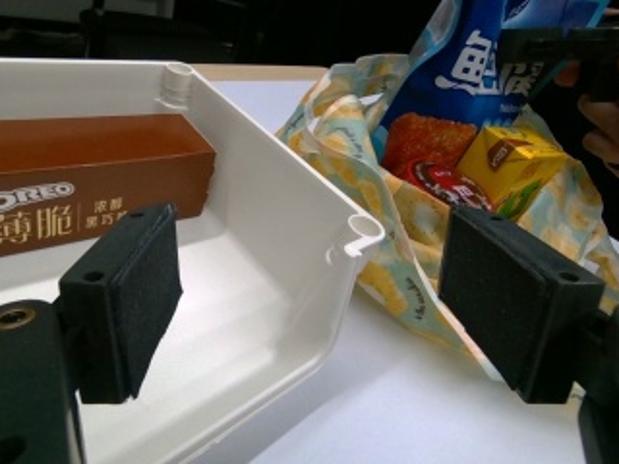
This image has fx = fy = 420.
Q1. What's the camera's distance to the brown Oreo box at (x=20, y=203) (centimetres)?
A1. 19.7

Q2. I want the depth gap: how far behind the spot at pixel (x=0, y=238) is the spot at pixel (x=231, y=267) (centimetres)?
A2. 5.9

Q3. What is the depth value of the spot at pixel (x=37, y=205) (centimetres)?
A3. 20.3

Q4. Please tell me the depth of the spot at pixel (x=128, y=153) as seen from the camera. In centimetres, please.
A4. 22.8

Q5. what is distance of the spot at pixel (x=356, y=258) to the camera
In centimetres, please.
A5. 18.7

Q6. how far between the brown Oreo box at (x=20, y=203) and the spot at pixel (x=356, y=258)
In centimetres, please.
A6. 16.5

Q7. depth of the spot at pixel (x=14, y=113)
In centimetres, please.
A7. 22.0

